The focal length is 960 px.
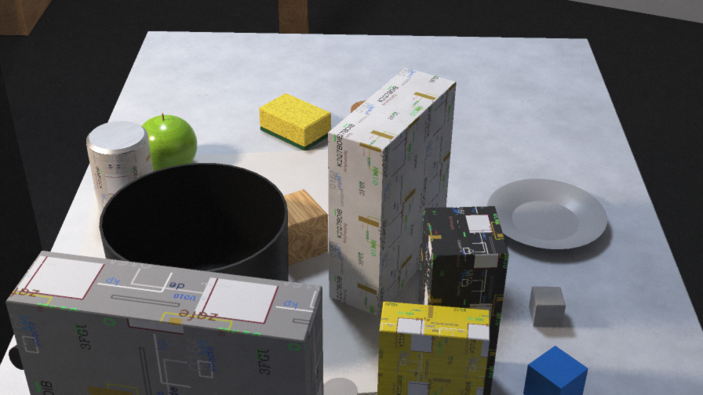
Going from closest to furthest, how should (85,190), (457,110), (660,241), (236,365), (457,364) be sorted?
(236,365) → (457,364) → (660,241) → (85,190) → (457,110)

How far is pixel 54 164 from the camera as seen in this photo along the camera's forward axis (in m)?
2.425

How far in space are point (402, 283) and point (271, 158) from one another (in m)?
0.321

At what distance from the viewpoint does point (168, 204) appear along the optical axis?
44.42 inches

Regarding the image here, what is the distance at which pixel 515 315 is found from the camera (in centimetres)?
108.0

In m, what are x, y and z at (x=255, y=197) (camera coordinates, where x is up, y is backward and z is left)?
(0.000, -1.114, 0.111)

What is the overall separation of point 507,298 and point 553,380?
0.175 meters

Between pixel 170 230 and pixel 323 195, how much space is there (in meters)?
0.216

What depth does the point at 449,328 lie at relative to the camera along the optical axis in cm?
81.8

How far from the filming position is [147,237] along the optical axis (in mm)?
1131

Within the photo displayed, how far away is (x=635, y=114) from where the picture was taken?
2651mm

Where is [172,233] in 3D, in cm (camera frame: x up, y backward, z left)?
(-4.4, -115.2, 21.4)

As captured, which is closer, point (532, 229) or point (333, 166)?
point (333, 166)

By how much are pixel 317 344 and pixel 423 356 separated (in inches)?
7.57

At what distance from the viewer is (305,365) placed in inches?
24.45

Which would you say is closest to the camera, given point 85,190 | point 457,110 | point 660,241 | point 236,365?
point 236,365

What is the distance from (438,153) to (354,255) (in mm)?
152

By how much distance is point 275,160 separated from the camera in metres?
1.329

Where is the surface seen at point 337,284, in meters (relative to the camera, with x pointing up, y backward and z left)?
(-0.098, -1.080, 0.015)

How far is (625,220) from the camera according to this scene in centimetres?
122.6

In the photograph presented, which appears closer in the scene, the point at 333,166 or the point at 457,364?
the point at 457,364

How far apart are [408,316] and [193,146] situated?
1.775ft

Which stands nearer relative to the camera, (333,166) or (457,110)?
(333,166)
